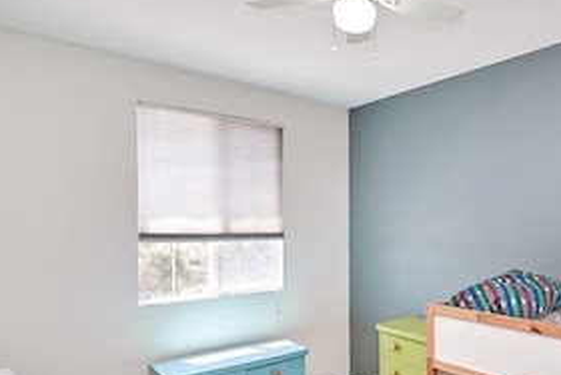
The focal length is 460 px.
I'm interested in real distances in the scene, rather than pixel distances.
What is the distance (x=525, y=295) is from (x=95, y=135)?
8.96ft

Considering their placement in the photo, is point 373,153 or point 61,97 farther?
point 373,153

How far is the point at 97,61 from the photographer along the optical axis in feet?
10.8

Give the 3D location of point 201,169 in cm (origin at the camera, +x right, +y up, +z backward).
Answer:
(-51, 11, -358)

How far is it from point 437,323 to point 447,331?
0.07 m

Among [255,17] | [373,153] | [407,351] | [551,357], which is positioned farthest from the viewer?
[373,153]

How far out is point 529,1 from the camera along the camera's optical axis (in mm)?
2138

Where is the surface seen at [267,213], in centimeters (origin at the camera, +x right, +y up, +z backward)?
(-5, -23, -382)

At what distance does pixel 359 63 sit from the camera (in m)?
3.15

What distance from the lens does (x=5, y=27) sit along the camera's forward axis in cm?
304

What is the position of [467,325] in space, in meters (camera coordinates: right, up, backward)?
(0.87, -0.64, -1.94)

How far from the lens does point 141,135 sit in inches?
133

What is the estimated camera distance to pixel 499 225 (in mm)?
2924

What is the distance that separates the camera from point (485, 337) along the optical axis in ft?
6.06

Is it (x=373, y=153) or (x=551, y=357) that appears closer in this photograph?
(x=551, y=357)

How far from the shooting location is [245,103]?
3.76 m

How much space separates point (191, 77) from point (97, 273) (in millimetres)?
1476

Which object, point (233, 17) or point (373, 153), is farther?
point (373, 153)

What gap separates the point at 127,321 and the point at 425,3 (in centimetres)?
268

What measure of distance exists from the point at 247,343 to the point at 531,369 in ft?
7.82

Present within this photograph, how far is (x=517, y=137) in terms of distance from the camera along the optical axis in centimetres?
284

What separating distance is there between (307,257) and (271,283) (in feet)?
1.27

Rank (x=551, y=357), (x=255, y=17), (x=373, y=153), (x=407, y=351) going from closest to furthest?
(x=551, y=357)
(x=255, y=17)
(x=407, y=351)
(x=373, y=153)
